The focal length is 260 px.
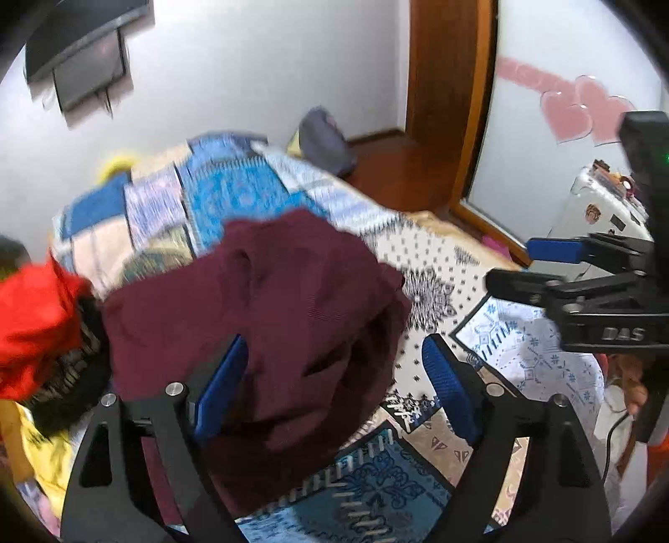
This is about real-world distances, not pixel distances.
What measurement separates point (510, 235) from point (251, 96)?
1.497m

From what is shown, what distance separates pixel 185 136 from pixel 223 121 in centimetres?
22.6

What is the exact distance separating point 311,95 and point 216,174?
1.204 m

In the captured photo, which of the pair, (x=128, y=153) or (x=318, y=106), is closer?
(x=128, y=153)

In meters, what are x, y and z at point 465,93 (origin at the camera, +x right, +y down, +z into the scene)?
(0.845, -1.151, 1.231)

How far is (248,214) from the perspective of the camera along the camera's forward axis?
18.55 inches

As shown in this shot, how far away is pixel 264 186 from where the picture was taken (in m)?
0.518

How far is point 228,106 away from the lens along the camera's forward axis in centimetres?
108.9

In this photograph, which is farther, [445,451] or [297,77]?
[297,77]

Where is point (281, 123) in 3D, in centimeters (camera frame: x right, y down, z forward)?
(-32.7, -87.8, 134.6)

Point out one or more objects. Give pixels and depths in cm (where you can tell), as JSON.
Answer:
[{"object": "patchwork bedspread", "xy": [439, 267], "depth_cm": 33.3}, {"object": "maroon sweater", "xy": [268, 301]}, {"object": "red garment", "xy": [34, 318]}]

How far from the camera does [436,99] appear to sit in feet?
4.726

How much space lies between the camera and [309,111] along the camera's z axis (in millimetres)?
1391

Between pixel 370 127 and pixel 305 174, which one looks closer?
pixel 305 174

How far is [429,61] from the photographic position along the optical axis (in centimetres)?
127.3

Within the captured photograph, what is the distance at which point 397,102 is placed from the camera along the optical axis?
1.719m

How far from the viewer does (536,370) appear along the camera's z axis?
0.669 feet

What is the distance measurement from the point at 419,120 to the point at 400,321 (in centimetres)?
197.7
